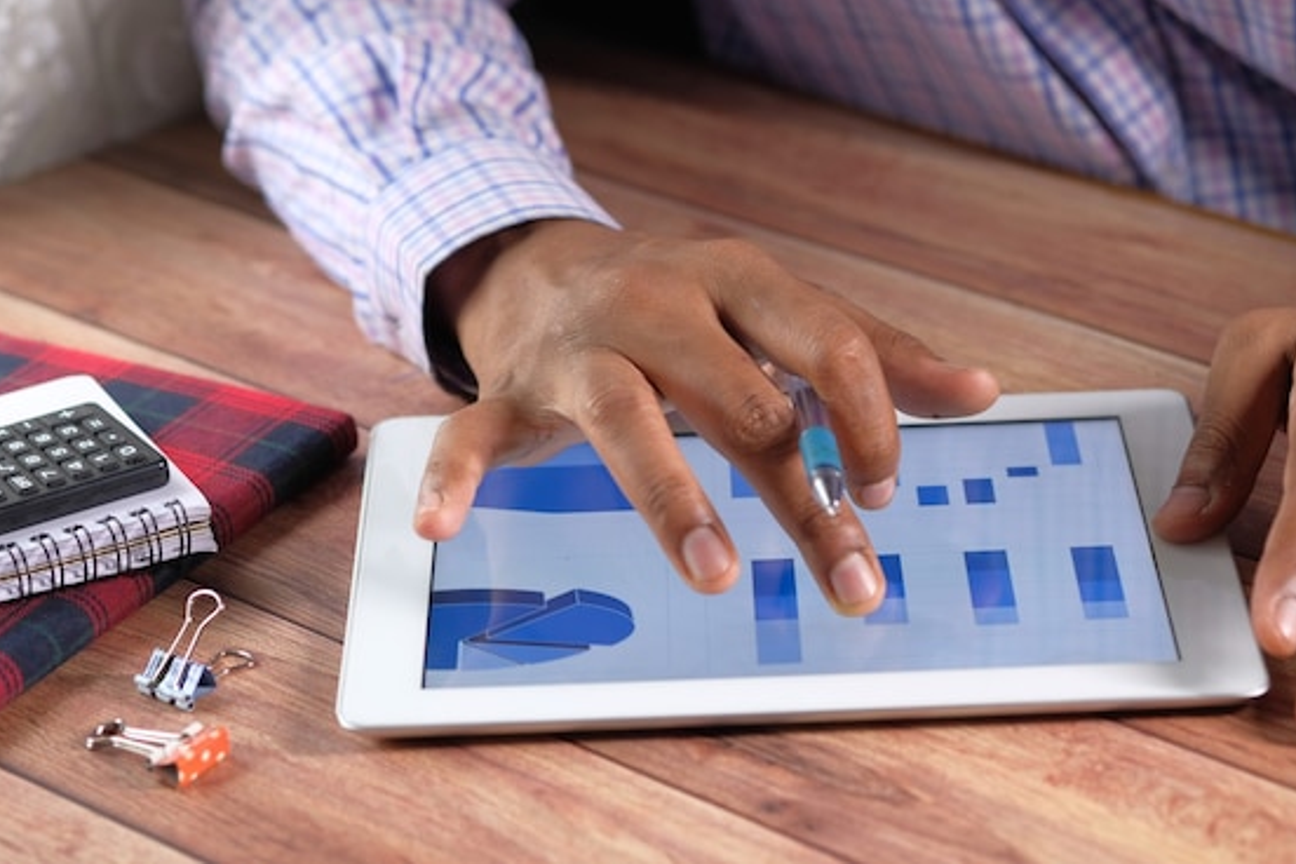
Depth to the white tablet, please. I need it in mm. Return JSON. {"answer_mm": 807}
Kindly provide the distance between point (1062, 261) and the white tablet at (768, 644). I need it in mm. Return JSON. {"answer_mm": 269}
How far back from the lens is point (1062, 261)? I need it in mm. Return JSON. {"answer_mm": 1027}
